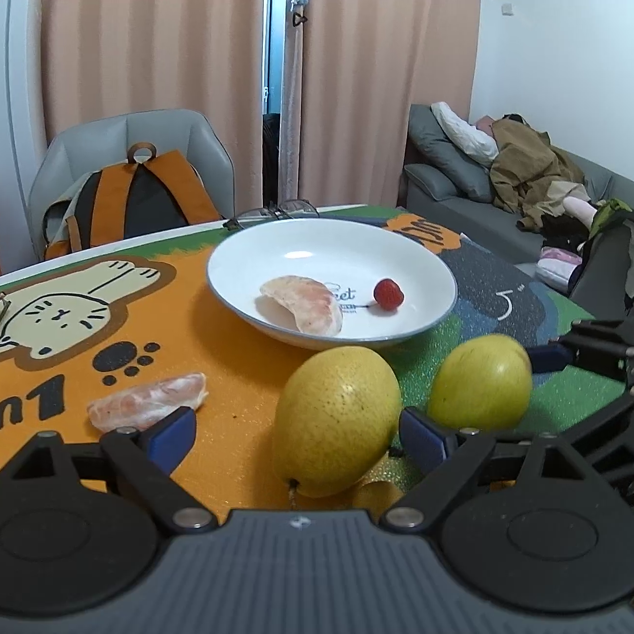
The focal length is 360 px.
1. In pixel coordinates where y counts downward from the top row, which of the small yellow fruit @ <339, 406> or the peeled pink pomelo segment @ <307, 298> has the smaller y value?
the peeled pink pomelo segment
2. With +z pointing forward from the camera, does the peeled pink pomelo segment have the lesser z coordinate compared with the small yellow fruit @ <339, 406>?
no
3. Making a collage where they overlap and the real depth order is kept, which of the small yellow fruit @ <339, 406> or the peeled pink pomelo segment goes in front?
the small yellow fruit
